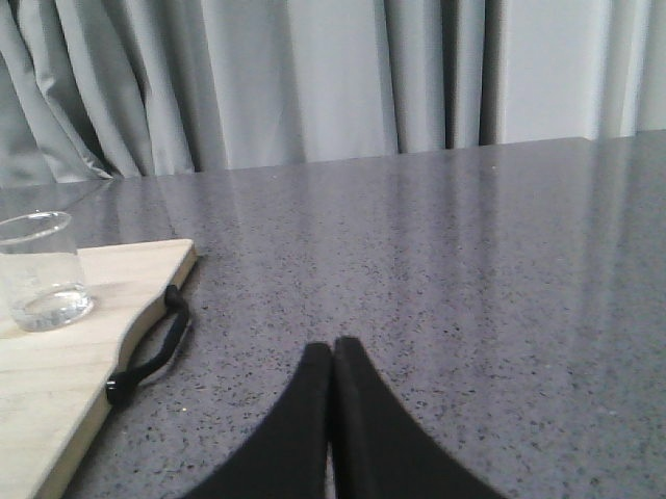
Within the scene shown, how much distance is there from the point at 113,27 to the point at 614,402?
0.712 metres

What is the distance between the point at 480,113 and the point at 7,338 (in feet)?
2.041

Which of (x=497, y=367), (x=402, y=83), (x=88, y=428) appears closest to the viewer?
(x=88, y=428)

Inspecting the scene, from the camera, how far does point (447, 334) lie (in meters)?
0.295

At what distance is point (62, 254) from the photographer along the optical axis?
307 mm

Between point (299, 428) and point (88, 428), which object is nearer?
point (299, 428)

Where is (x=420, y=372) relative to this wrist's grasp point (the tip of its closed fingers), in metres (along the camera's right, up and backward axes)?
(0.043, -0.038, -0.147)

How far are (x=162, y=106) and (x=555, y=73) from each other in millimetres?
528

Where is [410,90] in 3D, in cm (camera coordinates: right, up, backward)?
(10.1, 20.2, -70.1)

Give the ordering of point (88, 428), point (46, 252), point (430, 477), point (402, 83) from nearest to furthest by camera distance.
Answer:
point (430, 477) → point (88, 428) → point (46, 252) → point (402, 83)

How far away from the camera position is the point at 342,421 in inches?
3.47

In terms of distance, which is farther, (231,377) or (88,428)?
(231,377)

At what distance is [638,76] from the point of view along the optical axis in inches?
26.09

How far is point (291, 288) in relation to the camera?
367 millimetres

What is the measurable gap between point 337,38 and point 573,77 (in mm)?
317

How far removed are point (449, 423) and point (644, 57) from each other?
0.634 m

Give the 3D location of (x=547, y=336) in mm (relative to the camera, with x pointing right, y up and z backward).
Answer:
(117, -54, -284)

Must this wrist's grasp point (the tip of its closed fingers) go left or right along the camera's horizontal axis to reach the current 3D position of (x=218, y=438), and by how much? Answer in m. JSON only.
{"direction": "left", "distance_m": 0.055}

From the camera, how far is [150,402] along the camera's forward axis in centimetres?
26.3

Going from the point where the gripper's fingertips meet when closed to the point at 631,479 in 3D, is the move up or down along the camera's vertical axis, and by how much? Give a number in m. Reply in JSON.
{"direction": "down", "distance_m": 0.060}

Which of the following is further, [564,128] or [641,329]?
[564,128]

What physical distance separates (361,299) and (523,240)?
0.151 meters

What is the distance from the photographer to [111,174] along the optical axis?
745 millimetres

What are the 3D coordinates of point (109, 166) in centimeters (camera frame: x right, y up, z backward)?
(-32.9, 10.4, -74.4)

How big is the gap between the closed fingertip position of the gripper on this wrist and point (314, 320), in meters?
0.206

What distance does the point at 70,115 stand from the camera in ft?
2.294

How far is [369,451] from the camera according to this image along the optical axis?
0.235 ft
